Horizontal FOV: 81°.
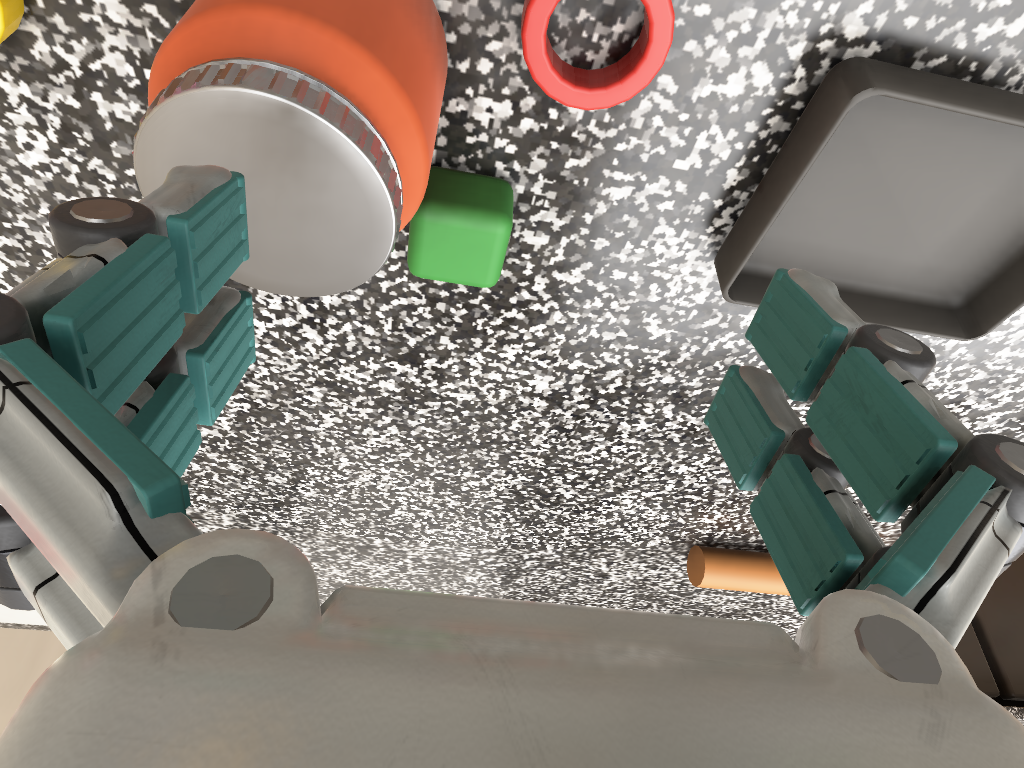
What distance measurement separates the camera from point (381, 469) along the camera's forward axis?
0.547 meters

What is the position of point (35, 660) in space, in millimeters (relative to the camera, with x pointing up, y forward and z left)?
(-603, 1318, 1039)

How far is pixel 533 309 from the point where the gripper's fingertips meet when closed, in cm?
22.9

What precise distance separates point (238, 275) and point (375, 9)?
0.097 meters

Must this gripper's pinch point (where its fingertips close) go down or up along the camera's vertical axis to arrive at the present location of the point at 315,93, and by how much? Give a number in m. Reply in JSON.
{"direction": "up", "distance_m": 0.062}

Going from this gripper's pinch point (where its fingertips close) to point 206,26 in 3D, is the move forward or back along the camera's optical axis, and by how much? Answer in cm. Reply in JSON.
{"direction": "forward", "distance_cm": 2.0}

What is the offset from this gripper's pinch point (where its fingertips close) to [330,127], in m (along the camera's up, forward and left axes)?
(0.052, 0.014, 0.048)

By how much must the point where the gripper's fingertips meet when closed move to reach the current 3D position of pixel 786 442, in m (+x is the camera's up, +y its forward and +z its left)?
(-0.031, -0.008, -0.065)

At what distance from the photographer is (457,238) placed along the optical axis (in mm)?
283

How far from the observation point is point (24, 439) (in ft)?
0.209

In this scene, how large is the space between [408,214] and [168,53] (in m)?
0.083

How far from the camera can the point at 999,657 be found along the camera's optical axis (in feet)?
6.831

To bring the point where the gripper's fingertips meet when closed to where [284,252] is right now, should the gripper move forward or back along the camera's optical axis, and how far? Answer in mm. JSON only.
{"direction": "forward", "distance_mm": 50}

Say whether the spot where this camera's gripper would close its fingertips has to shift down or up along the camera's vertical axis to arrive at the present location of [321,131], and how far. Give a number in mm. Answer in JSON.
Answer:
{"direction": "up", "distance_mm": 51}

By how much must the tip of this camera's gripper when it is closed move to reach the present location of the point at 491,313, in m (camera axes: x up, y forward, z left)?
(0.027, 0.231, 0.012)

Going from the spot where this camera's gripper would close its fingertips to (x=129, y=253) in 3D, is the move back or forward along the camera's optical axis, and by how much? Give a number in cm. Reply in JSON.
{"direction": "back", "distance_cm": 5.6}

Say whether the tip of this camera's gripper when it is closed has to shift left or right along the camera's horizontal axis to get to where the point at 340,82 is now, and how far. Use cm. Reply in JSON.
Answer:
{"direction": "left", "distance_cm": 4.8}

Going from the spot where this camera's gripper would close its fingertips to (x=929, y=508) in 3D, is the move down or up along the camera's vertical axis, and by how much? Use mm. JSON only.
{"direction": "down", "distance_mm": 34}

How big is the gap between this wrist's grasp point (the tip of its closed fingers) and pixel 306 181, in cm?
7.7
